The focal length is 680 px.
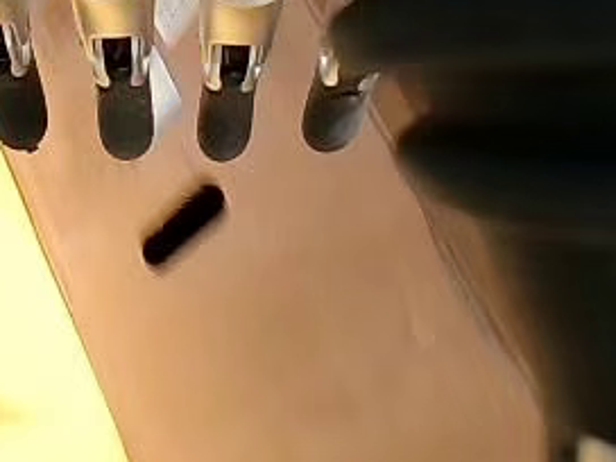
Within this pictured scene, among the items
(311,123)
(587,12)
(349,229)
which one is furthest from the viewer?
(349,229)

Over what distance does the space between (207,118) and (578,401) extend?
12.3 cm

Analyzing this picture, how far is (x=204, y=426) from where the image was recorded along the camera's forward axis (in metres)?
0.394

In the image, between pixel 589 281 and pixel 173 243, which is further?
pixel 173 243

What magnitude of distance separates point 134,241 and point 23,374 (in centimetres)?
12.0

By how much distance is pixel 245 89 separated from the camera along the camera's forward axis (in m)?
0.161

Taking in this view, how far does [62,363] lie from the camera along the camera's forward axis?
449mm

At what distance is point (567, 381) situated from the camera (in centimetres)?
6.8

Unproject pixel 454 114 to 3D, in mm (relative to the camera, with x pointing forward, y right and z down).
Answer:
(65, 12, -10)

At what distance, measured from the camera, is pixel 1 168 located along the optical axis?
501 mm

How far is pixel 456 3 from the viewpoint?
0.059 m

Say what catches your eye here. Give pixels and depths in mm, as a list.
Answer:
- cardboard box [324, 451]: 349 mm

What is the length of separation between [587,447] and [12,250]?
464 millimetres

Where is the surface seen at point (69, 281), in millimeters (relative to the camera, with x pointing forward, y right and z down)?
(461, -167, 36)

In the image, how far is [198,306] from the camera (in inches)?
15.39

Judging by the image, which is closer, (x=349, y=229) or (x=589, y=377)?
(x=589, y=377)

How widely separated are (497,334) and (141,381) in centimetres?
22.5

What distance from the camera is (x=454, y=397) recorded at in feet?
1.024
